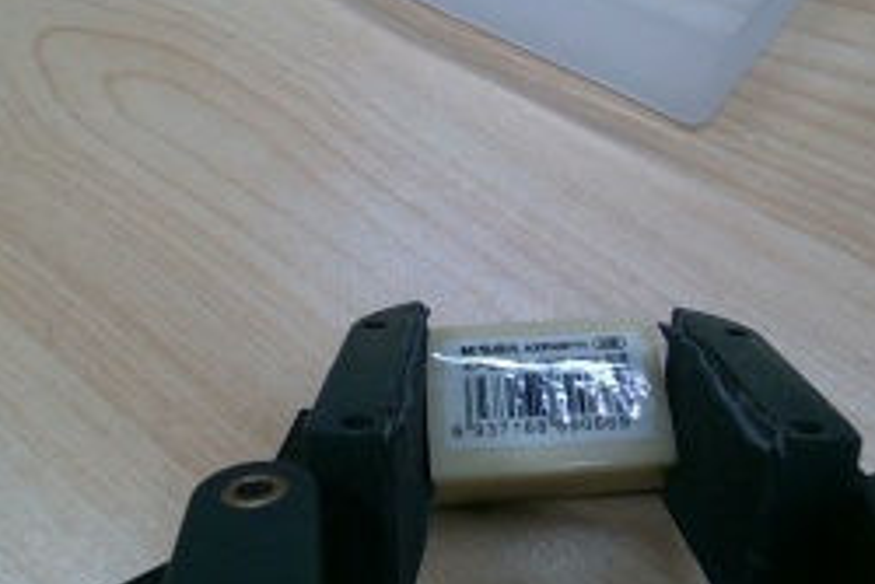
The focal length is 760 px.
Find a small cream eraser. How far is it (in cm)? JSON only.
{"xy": [551, 421], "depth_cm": 8.9}
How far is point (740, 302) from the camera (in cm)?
12.3
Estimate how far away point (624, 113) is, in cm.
14.3
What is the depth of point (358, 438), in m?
0.071
